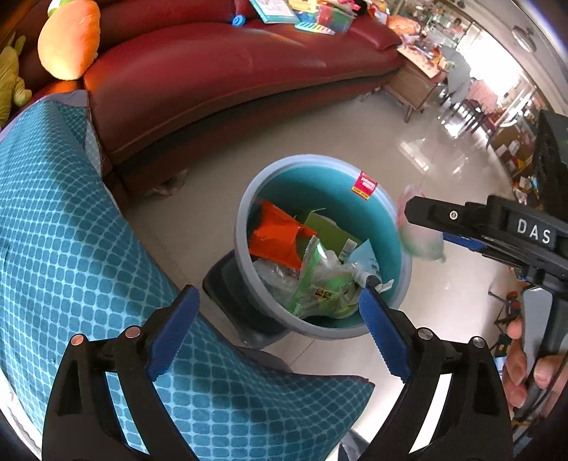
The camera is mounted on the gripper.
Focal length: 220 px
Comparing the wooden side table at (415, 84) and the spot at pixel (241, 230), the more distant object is the wooden side table at (415, 84).
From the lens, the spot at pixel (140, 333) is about 6.4 centimetres away.
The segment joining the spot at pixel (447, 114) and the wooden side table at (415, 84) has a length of 180.8 centimetres.
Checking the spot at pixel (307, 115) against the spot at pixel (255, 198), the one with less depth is the spot at pixel (255, 198).
